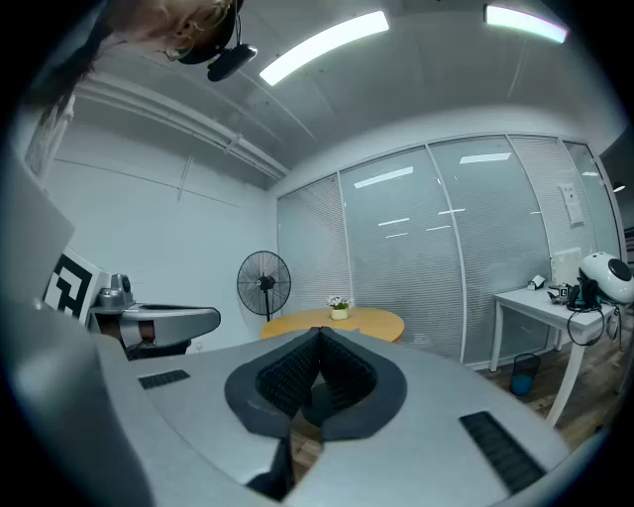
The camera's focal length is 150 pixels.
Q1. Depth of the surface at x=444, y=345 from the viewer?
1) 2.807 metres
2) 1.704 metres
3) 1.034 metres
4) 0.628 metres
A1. 3

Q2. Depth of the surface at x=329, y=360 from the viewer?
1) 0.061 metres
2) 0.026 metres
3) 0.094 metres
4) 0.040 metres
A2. 3

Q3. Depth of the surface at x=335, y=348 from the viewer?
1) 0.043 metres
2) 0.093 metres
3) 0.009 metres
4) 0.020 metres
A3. 2

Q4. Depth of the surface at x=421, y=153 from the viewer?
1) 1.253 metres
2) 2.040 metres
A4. 1

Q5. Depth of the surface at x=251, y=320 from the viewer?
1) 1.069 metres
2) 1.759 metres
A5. 2

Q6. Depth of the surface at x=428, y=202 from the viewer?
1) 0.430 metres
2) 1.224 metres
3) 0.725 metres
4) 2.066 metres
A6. 2

